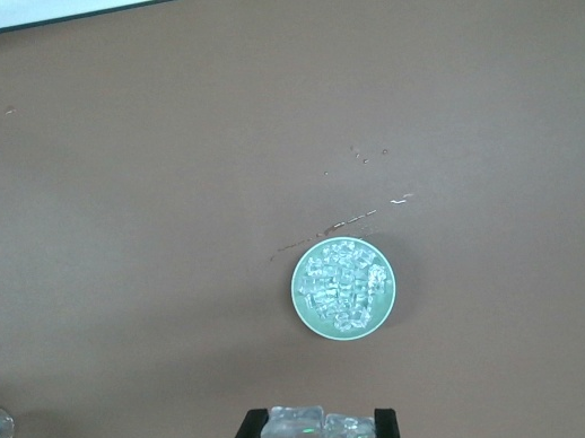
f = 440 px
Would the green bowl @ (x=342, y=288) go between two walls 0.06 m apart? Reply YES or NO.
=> NO
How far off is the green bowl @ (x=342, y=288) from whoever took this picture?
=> Around 589 mm
